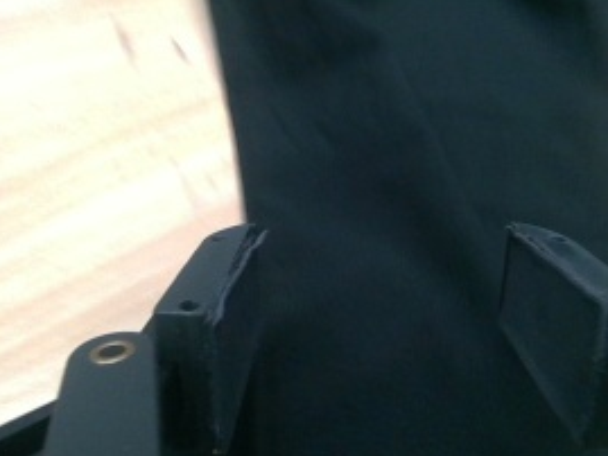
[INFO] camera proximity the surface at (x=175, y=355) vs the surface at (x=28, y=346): the surface at (x=175, y=355)
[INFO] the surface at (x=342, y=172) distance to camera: 17 centimeters
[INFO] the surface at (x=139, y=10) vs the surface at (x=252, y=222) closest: the surface at (x=252, y=222)
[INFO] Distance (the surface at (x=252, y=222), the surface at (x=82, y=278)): 6 centimeters
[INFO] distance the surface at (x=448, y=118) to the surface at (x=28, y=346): 16 centimeters
